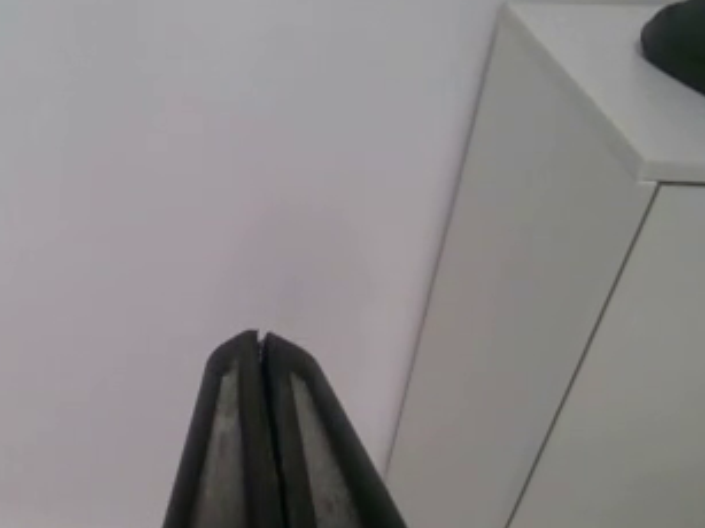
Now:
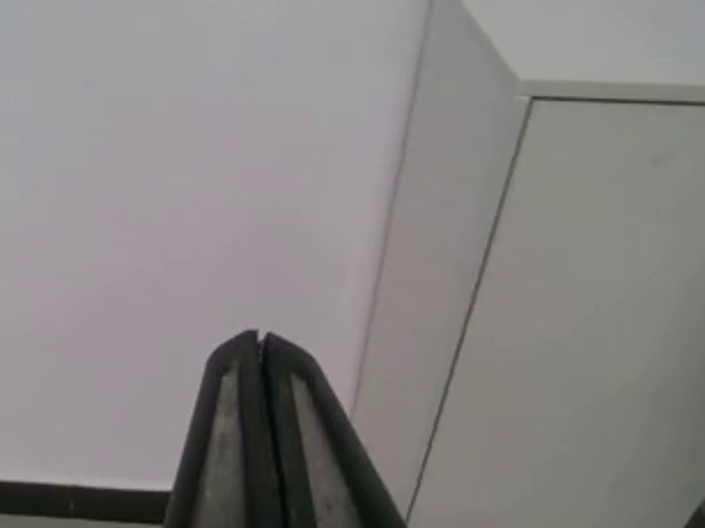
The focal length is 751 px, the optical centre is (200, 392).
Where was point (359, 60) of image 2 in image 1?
[407, 100]
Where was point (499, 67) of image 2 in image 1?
[610, 135]
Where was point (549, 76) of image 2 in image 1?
[677, 158]
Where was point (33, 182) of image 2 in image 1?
[32, 232]
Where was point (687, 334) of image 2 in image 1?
out of view
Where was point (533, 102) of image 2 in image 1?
[660, 186]
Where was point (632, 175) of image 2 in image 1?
out of view
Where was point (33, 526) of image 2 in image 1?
out of view
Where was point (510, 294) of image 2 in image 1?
[610, 404]
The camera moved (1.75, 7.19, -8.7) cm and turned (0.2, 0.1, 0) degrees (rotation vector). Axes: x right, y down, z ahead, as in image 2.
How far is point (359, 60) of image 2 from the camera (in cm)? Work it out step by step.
Match in image 1: (407, 100)
Lens distortion: small
Without the rotation = (407, 100) rotated by (-0.2, -0.1, 0) degrees = (405, 103)
Disparity in x = 405 - 359 = 46 px
Pixels from centre = 405 - 200 = 205 px
Depth = (focal length * move right - pixels from centre * move ahead) / disparity = (751 * 1.75 - 205 * (-8.7)) / 46 = (1314.25 - (-1783.5)) / 46 = 3097.75 / 46 = 67.3 cm
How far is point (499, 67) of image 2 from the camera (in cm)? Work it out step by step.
Match in image 1: (610, 135)
Lens distortion: small
Without the rotation = (610, 135) rotated by (-0.2, -0.1, 0) degrees = (608, 138)
Disparity in x = 608 - 499 = 109 px
Pixels from centre = 608 - 200 = 408 px
Depth = (focal length * move right - pixels from centre * move ahead) / disparity = (751 * 1.75 - 408 * (-8.7)) / 109 = (1314.25 - (-3549.6)) / 109 = 4863.85 / 109 = 44.6 cm
